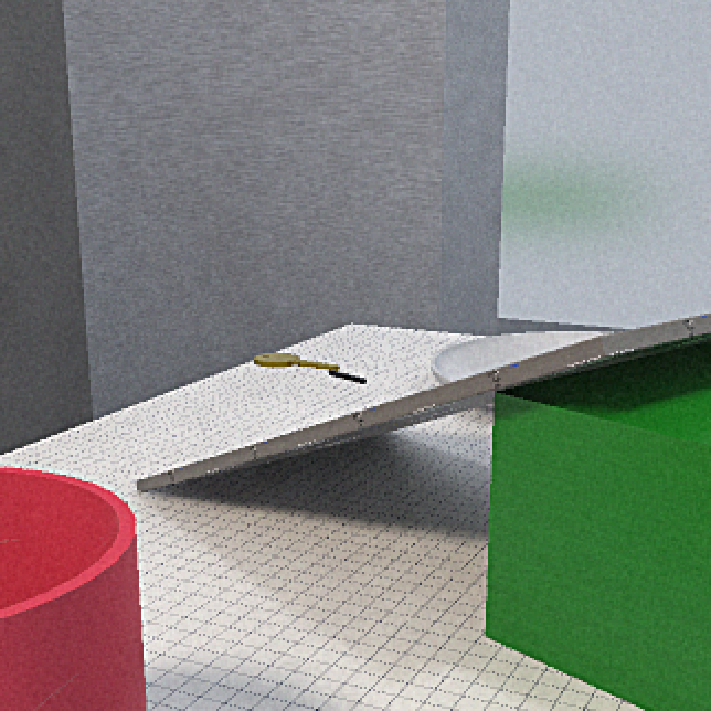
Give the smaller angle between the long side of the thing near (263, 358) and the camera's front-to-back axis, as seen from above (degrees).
50 deg.
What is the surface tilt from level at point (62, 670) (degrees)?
90 deg.
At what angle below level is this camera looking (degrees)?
12 deg.
